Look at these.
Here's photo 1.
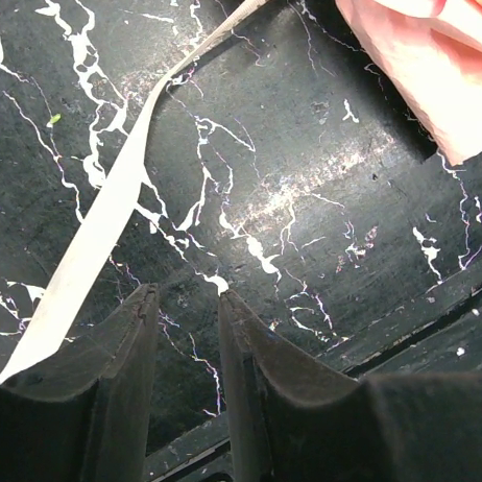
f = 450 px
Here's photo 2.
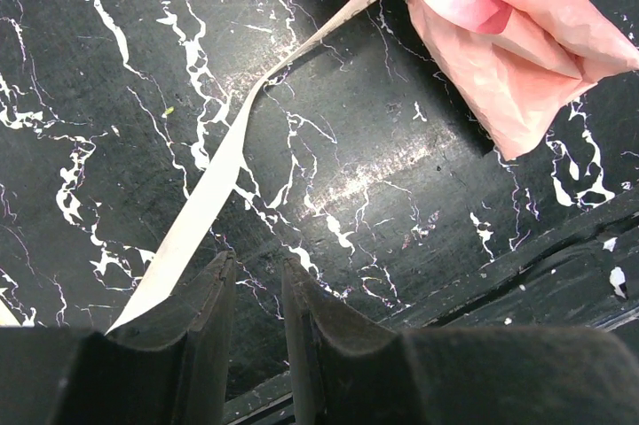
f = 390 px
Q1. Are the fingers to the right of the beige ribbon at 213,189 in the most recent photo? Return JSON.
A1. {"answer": true}

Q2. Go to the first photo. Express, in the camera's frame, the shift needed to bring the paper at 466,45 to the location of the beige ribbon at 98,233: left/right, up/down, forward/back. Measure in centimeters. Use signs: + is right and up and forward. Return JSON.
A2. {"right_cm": -19.3, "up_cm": -9.0, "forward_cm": 6.7}

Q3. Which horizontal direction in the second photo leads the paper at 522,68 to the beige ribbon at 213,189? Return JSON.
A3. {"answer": "left"}

